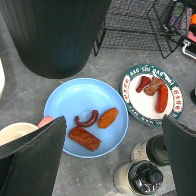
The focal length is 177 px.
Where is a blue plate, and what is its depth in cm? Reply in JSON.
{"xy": [75, 96], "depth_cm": 44.9}
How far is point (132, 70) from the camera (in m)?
0.53
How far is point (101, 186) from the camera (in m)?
0.39
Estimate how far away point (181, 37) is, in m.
0.64
